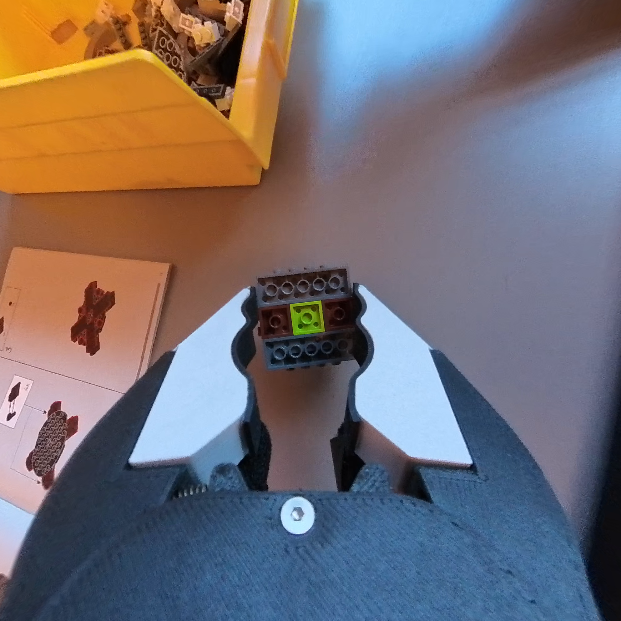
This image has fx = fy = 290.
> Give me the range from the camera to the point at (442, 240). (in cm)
About 16.6cm from the camera.
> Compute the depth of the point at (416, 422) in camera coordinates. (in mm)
The depth is 70mm.
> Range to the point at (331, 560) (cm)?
The point at (331, 560) sits about 4.4cm away.
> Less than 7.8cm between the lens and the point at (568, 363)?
no
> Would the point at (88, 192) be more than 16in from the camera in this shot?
no
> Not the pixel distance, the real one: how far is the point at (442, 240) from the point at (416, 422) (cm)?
Around 12.7cm.
